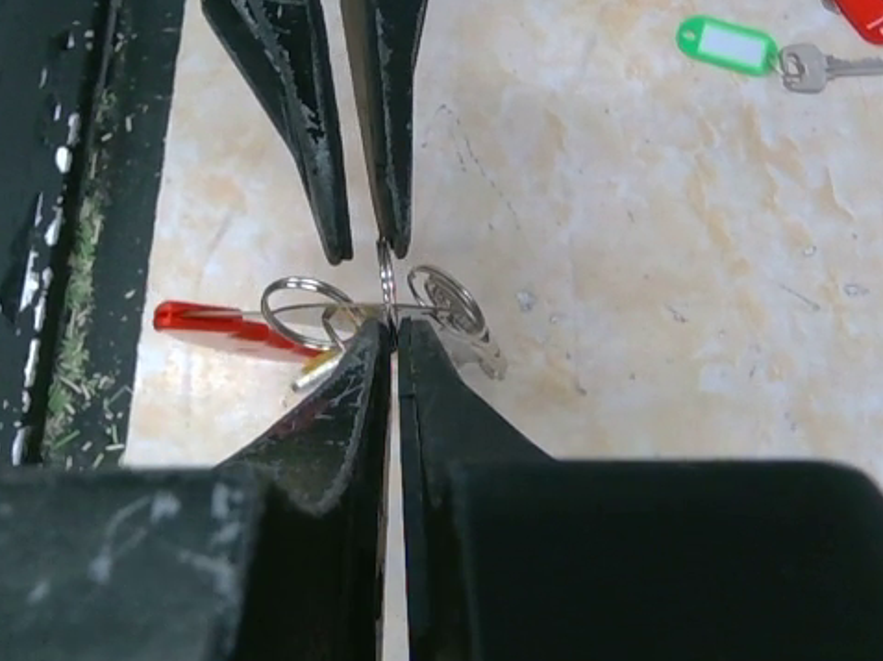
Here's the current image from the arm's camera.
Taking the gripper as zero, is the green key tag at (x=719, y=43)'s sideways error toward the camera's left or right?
Right
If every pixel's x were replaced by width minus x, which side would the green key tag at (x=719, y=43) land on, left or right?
Left
